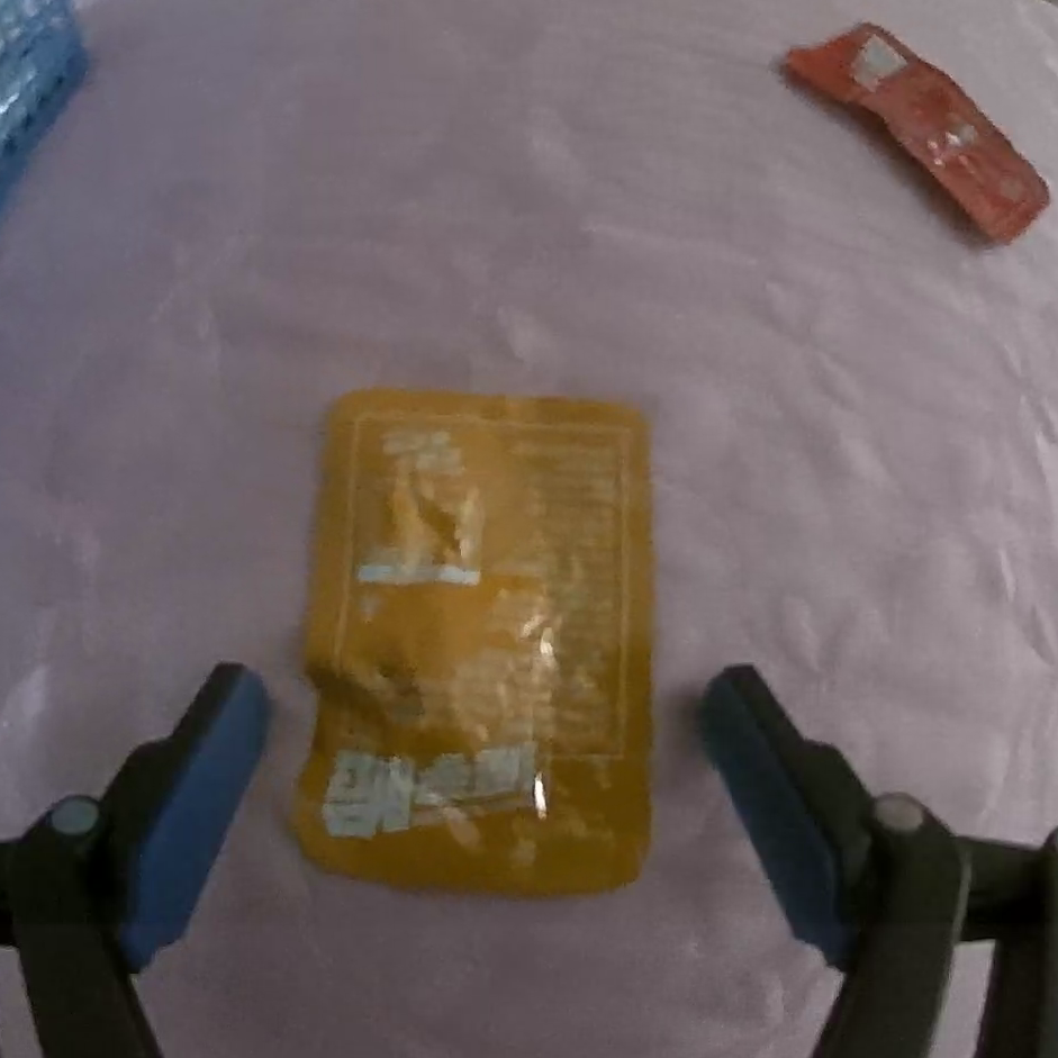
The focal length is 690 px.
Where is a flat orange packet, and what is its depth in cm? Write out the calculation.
Position in the image: (481, 640)
Opposite edges: (304, 633), (652, 655)
Size in pixels = sqrt((652 - 304)^2 + (655 - 633)^2) = 349 px
Actual size: about 6.0 cm
Depth = focal length * actual size / size in pixels = 690 * 6.0 / 349 = 11.9 cm
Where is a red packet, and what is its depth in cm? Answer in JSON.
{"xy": [920, 128], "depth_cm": 15.6}
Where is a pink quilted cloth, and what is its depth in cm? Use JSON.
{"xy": [819, 460], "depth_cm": 12.8}
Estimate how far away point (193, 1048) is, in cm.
9.1
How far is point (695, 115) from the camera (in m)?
0.159
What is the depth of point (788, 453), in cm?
12.8
